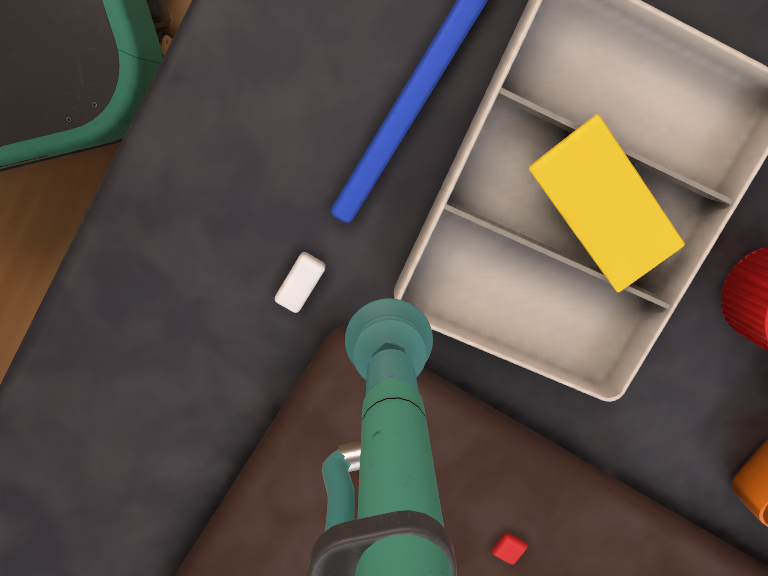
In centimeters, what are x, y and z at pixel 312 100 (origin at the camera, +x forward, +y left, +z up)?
(34.4, 4.0, 10.5)

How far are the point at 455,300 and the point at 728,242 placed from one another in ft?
0.552

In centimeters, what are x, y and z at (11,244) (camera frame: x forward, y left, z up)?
(108.8, 65.7, 7.7)

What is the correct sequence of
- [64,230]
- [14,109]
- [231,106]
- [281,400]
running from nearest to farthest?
[231,106] < [281,400] < [14,109] < [64,230]

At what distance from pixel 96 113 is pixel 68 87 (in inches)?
1.73

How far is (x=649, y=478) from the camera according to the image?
16.42 inches

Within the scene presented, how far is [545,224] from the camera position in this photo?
14.32 inches

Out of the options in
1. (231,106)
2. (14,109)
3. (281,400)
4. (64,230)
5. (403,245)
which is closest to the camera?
(231,106)

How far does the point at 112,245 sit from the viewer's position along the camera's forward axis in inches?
14.35

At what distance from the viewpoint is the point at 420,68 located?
333mm

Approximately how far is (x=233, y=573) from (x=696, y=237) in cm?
35.3

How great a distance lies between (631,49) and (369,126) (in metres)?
0.149

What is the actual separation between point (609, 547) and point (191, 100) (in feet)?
1.232

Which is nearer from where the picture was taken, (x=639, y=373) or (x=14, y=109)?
(x=639, y=373)

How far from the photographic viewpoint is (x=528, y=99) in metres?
0.344

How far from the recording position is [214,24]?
33.2cm

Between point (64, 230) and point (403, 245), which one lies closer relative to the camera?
point (403, 245)

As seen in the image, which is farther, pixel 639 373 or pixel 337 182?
pixel 639 373

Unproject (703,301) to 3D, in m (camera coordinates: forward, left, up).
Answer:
(0.383, -0.198, -0.008)

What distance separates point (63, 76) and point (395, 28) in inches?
23.85

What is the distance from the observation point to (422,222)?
365 mm

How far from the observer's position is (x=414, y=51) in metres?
0.338

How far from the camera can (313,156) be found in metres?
0.353
